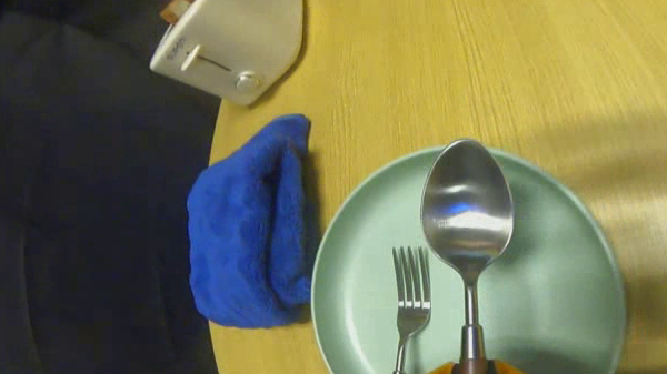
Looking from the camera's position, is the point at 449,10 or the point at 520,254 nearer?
the point at 520,254

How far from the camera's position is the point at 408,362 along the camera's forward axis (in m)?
0.200

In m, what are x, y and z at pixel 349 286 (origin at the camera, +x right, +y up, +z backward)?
(0.008, -0.077, -0.242)

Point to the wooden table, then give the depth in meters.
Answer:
[645,33], 0.149 meters

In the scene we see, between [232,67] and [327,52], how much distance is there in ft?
0.345

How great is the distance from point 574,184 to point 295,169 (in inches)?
7.79

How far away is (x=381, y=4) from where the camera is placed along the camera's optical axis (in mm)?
342

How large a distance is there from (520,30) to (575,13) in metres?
0.043

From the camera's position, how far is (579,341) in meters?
0.128

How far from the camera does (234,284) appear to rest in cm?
26.9

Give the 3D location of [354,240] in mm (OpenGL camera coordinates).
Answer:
(13, -41, -246)

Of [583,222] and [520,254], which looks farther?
[520,254]

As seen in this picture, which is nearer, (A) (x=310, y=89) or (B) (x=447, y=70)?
(B) (x=447, y=70)

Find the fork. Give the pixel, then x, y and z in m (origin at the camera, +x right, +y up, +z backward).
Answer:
(409, 310), at (0.043, -0.085, -0.205)

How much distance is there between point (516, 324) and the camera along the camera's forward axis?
16.0 cm

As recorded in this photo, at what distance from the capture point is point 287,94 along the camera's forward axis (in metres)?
0.406

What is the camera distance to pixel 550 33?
0.198m

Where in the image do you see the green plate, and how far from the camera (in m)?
(557, 310), 0.144 m

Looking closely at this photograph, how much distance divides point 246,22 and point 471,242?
0.344 metres

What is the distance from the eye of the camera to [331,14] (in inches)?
15.91

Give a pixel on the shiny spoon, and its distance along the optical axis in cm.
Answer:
(467, 213), 13.4 cm
